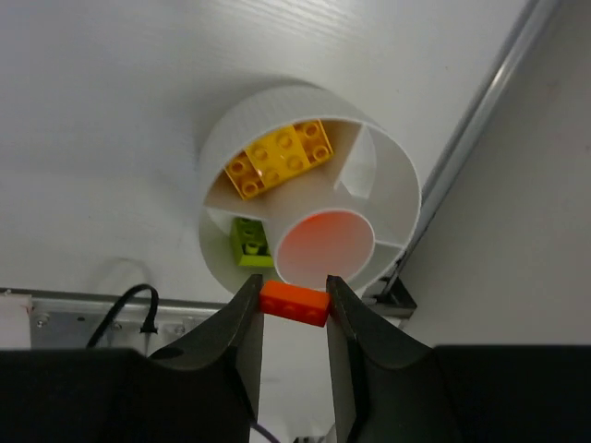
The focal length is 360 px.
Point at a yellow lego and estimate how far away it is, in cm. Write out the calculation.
Location: (296, 148)
Endpoints: (232, 179), (325, 133)
Size in pixels = √((325 − 232)² + (179 − 133)²) = 104 px
Physical size ≈ 6.3 cm
Distance = focal length × physical size / size in pixels = 360 × 6.3 / 104 = 21.8 cm
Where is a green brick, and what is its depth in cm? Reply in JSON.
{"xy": [247, 234], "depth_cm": 27.2}
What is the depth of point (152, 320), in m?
0.341
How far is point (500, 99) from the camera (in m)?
0.334
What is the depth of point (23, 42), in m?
0.219
